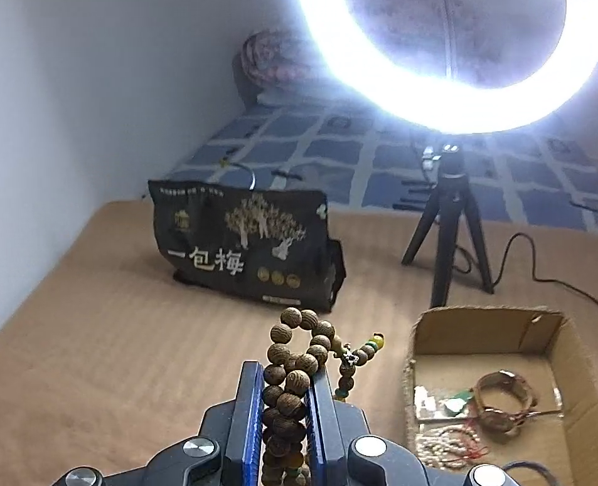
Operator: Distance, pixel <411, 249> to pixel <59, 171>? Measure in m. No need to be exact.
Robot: 0.59 m
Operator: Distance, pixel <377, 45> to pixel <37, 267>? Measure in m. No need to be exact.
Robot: 0.61 m
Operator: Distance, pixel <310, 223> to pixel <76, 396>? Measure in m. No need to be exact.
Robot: 0.33 m
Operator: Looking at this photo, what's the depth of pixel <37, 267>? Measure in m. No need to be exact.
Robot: 0.55 m
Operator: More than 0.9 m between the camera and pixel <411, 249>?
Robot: No
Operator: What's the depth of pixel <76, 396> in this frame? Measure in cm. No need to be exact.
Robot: 37 cm
